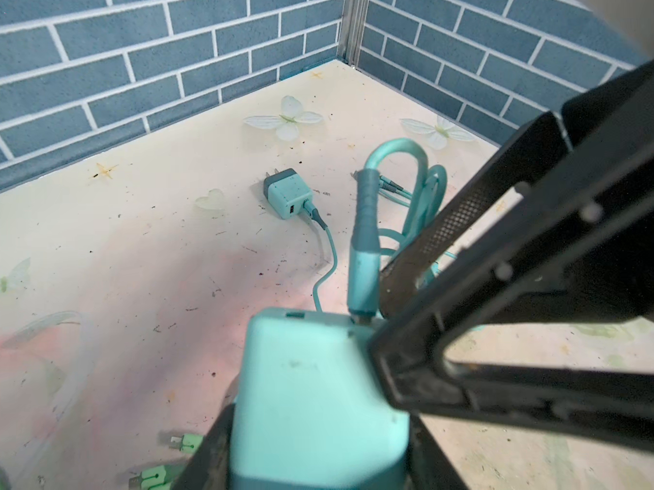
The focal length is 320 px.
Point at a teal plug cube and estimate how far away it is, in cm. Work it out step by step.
Pixel: (285, 186)
Endpoints: (274, 174), (301, 211)
Apparent size = sqrt((301 - 274)^2 + (211 - 174)^2) = 46 px
Actual size ≈ 5.1 cm
Distance = focal length * actual size / apparent size = 320 * 5.1 / 46 = 35.5 cm
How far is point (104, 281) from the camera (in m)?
0.30
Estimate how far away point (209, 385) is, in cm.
25.7
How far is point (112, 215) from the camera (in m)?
0.35
